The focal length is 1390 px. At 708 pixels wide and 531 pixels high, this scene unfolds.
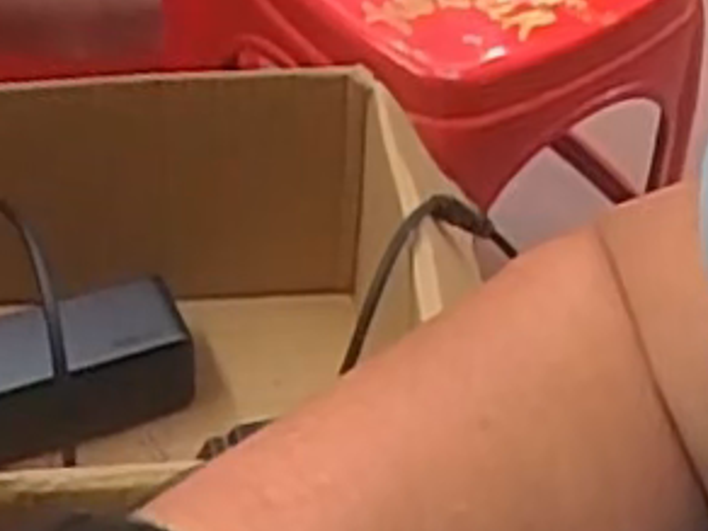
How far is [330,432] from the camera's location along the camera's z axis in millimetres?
321

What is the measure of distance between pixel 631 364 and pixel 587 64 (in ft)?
1.972

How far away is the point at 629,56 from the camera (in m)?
0.958

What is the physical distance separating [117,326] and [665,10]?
48.4 cm

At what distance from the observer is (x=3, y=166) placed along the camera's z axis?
0.653 metres

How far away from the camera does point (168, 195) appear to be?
0.681 metres

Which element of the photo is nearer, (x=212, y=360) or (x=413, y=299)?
(x=413, y=299)

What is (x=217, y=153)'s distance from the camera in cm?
66.9

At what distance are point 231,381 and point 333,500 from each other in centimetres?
42.0

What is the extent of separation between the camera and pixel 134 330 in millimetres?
662

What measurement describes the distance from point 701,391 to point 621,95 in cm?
65.9

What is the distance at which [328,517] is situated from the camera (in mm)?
297

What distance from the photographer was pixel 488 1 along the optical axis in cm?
94.0

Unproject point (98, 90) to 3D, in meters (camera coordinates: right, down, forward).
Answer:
(-0.116, -0.080, 0.625)

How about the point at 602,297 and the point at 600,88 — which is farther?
the point at 600,88

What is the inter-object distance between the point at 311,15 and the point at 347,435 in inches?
25.58

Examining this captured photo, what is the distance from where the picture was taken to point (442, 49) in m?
0.914

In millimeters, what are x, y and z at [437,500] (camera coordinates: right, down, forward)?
(19, 53, 316)

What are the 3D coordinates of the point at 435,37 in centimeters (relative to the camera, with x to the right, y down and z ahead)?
(5.1, -14.6, 90.1)

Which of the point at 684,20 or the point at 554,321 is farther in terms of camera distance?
the point at 684,20

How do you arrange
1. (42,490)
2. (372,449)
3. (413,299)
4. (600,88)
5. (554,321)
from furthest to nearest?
(600,88) > (413,299) > (42,490) > (554,321) > (372,449)

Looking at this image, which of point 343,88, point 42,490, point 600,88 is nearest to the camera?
point 42,490

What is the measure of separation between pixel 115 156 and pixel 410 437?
0.367 metres
